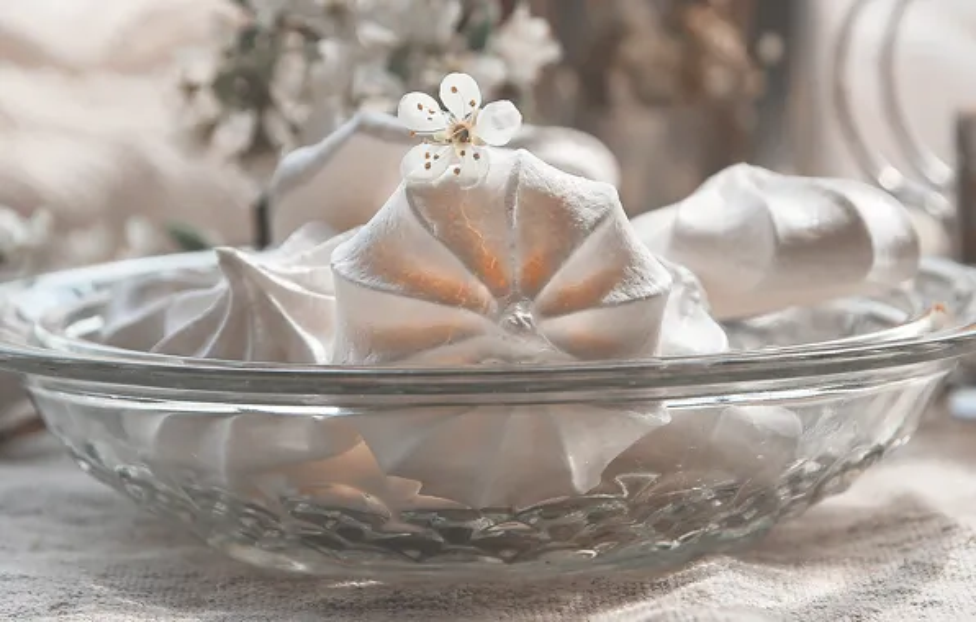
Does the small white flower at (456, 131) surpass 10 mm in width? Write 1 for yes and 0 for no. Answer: 1
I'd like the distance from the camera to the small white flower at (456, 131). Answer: 42.3 cm
